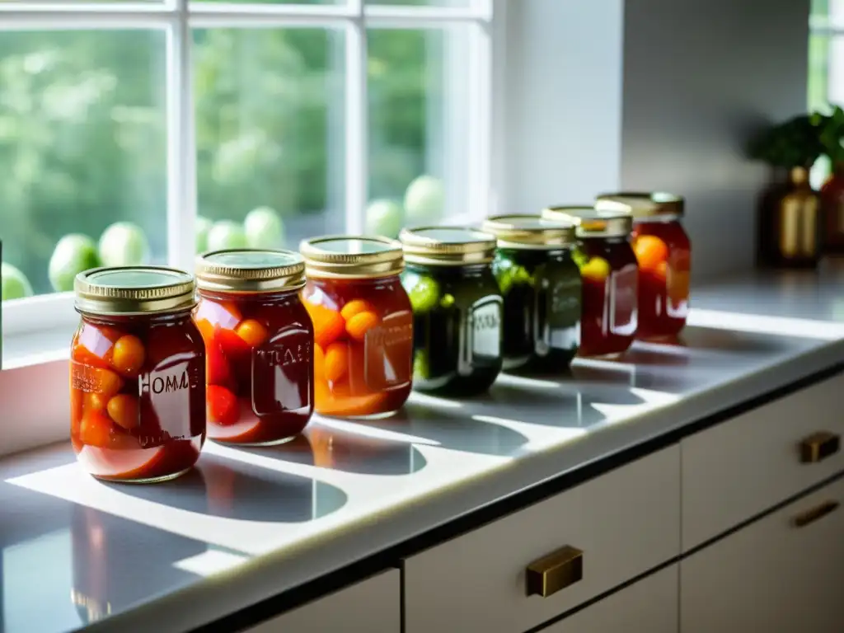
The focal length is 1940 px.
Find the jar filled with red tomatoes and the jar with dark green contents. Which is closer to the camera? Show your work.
Jar filled with red tomatoes: at (136, 375), depth ≈ 120.9 cm
Jar with dark green contents: at (453, 310), depth ≈ 142.0 cm
Compare the depths: 120.9 < 142.0
Answer: jar filled with red tomatoes
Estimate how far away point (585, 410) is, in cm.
141.6
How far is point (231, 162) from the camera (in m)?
1.628
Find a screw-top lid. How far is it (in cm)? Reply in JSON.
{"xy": [133, 290], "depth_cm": 121.2}
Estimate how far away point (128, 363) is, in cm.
120.8
